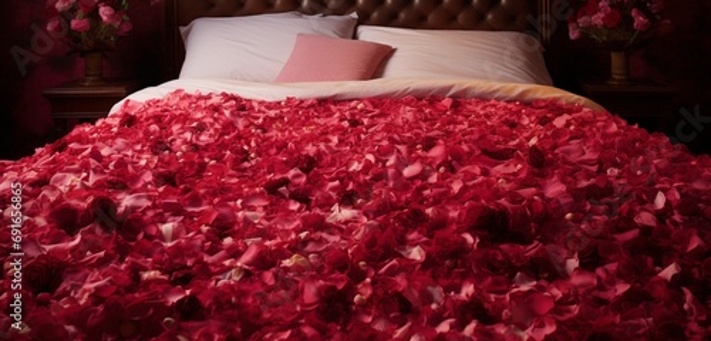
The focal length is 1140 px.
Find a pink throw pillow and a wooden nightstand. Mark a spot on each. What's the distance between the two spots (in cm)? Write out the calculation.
Pink throw pillow: pixel (332, 60), depth ≈ 385.3 cm
Wooden nightstand: pixel (634, 101), depth ≈ 406.7 cm
Gap across the image ≈ 108.6 cm
Depth gap = 406.7 - 385.3 = 21.4 cm
Straight-line distance = √(gap across the image² + depth gap²) = √(108.6² + 21.4²) = 110.7 cm
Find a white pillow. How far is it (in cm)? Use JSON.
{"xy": [460, 54], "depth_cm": 395.0}
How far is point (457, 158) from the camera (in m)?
2.777
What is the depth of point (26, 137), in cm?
447.0
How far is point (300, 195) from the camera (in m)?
2.592
